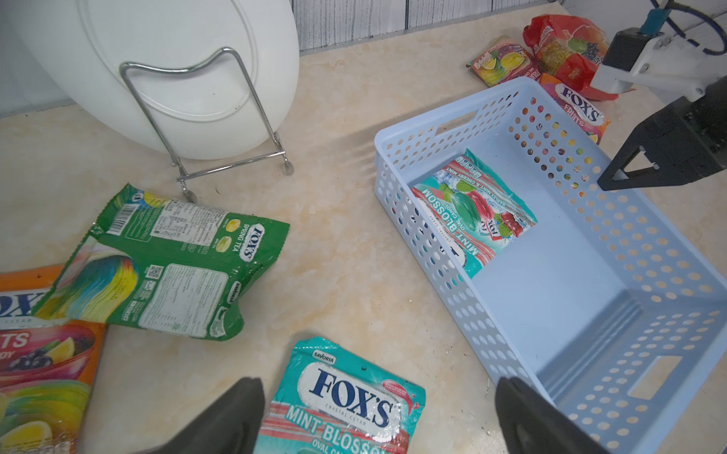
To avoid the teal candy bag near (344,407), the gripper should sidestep right.
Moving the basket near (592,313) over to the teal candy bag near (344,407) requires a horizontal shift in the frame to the left.
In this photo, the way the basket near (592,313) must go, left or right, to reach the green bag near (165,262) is left.
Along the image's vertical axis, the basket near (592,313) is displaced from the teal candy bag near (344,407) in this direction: up.
